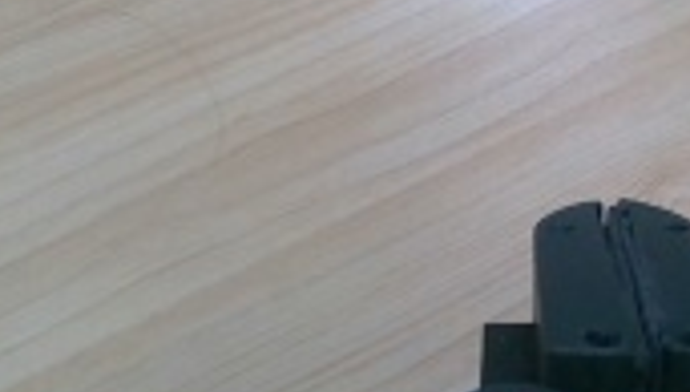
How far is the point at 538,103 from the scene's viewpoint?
0.808 ft

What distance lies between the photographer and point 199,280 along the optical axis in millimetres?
225

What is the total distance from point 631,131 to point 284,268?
0.333ft

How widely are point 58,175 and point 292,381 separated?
0.292ft

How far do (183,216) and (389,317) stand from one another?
61 millimetres

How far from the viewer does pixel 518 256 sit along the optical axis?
0.22 meters

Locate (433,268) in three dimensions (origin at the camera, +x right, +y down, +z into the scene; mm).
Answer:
(23, 18, 219)

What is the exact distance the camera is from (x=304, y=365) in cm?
20.7

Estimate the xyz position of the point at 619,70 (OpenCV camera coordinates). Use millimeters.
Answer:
(81, -37, 250)

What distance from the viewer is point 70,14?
285 millimetres

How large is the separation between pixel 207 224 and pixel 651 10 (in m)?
0.15

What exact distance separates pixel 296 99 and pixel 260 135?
16mm

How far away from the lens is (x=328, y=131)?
248 mm

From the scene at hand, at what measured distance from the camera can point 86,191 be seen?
245 mm

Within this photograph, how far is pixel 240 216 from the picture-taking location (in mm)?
235

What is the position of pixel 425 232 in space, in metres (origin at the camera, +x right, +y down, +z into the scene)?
(0.021, 0.009, 0.225)

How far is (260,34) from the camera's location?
0.27 m

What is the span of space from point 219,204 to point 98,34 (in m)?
0.07
